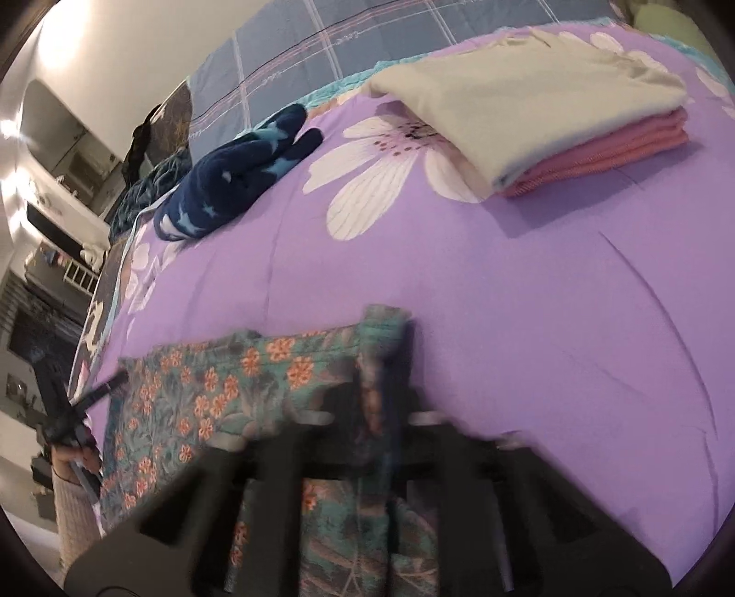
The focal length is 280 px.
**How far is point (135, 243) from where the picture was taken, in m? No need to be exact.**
Somewhere near 0.60 m.

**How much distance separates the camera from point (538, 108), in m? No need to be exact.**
0.11 m from the camera.

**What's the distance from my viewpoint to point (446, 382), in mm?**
102 mm from the camera.

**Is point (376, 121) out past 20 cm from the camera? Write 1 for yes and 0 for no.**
1

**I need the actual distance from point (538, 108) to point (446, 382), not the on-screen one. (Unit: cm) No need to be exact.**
Around 15 cm, point to point.

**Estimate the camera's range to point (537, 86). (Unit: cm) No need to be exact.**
I'd say 12 cm.

